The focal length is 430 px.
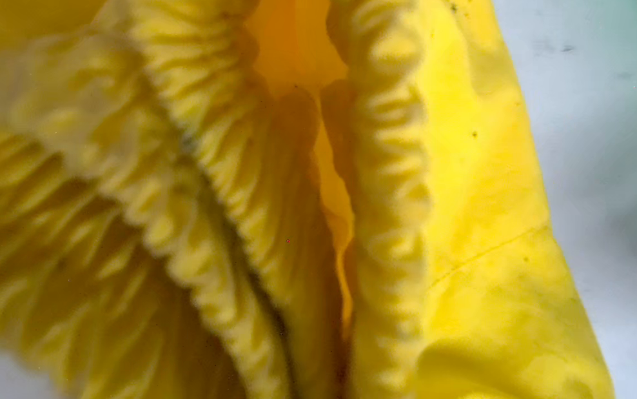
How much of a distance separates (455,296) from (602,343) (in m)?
0.13

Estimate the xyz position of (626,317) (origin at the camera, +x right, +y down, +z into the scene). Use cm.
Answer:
(18.2, 6.3, 28.1)

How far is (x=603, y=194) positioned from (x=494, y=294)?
13.0 cm

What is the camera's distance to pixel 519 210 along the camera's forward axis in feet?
0.72

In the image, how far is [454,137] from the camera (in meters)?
0.20

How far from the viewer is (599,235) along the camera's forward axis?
27.9cm

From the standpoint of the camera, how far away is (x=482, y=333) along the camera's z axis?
0.667ft

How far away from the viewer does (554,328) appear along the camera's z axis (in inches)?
8.44

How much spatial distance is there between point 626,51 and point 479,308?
228 mm

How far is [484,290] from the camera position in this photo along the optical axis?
20.8 centimetres

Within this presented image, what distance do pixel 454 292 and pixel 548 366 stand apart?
0.165 ft

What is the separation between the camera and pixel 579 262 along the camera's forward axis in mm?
271

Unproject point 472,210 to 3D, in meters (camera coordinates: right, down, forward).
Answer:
(0.071, 0.004, 0.209)

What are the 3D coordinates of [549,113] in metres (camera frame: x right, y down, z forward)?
(0.142, -0.051, 0.274)

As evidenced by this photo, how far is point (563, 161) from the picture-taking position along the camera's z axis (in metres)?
0.27

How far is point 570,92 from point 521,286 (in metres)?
0.14

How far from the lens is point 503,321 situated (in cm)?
20.8
